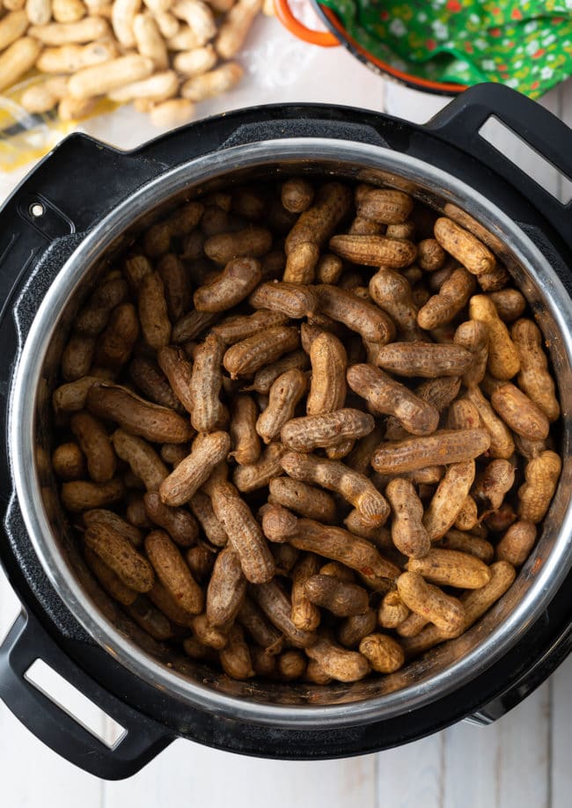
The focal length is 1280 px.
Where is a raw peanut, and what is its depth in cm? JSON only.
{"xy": [430, 451], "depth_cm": 53.2}
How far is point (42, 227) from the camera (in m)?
0.498
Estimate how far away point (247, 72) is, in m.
0.639
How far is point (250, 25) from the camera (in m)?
0.635
